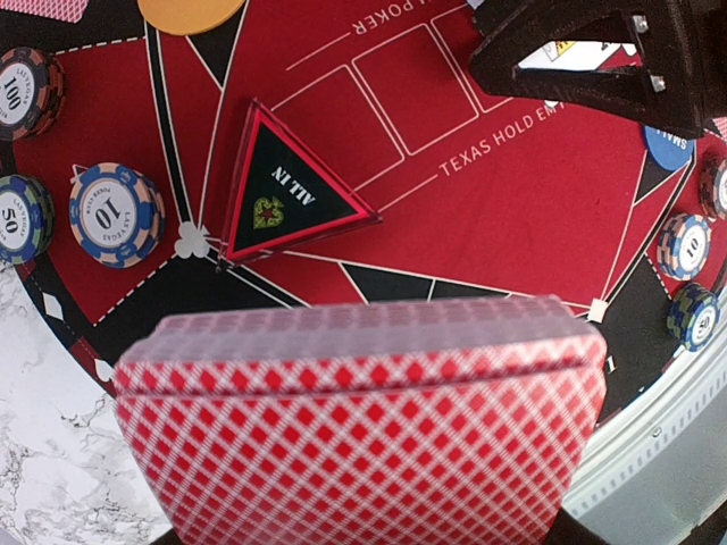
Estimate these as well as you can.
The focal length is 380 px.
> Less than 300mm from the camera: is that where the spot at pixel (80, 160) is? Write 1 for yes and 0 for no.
1
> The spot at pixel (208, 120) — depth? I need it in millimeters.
That's 132mm.
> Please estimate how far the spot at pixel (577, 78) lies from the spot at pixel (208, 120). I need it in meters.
approx 0.135m
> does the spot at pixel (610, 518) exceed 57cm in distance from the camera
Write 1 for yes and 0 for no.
0
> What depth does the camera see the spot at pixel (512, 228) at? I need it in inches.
6.5in or so.
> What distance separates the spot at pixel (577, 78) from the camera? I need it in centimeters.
Somewhere near 10.2cm.
